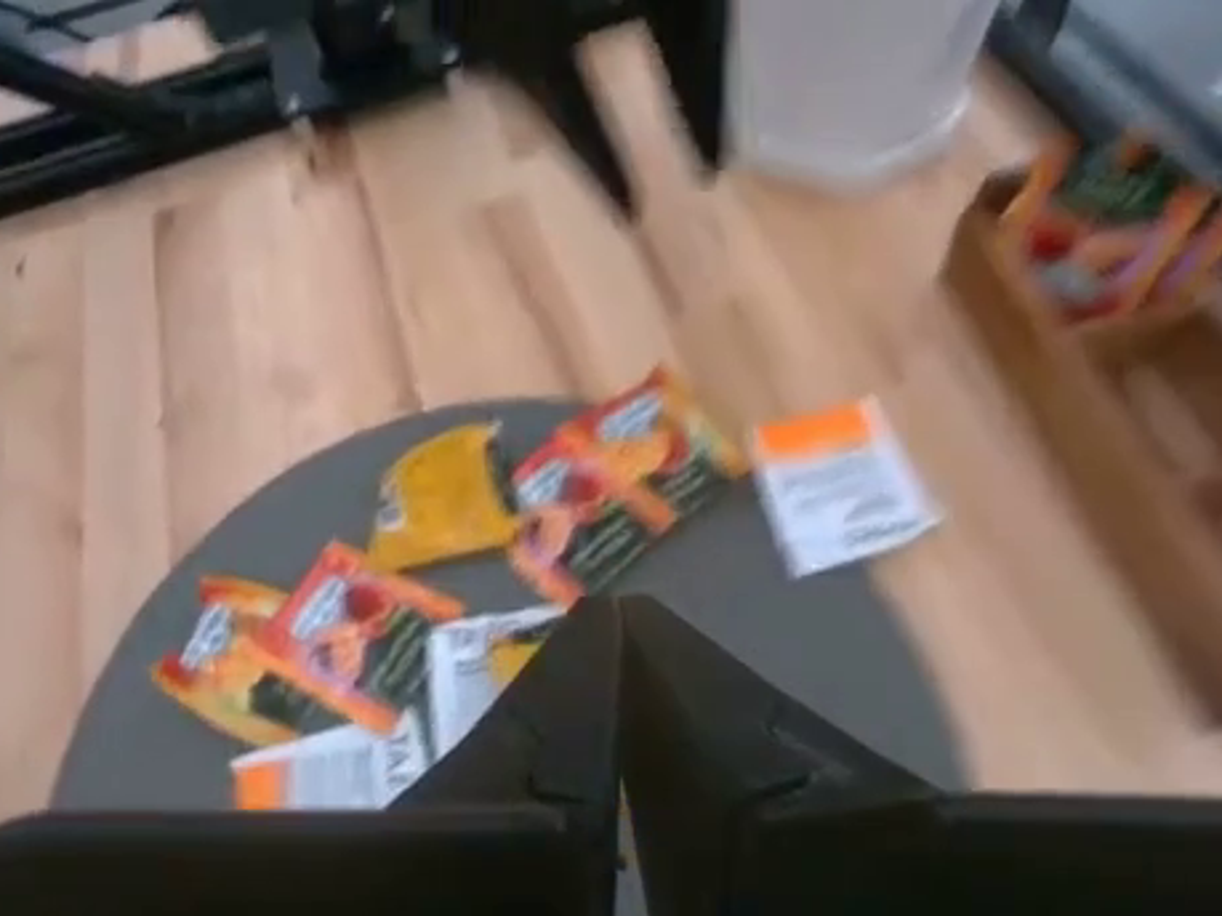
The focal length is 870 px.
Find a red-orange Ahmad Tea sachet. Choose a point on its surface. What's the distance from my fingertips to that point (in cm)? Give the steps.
Where the fingertips would meet: at (622, 632), depth ≈ 10.9 cm
Red-orange Ahmad Tea sachet: at (342, 640), depth ≈ 37.7 cm
Forward = object depth - fingertip depth = 37.7 - 10.9 = 26.8 cm
Right of the fingertips ≈ -9.6 cm
Down from the fingertips ≈ 4.9 cm
Straight-line distance = sqrt(forward^2 + right^2 + down^2) = sqrt(26.8^2 + (-9.6)^2 + 4.9^2) = 28.9 cm
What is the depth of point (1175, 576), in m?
0.317
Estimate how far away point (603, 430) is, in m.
0.415
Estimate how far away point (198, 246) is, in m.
0.532
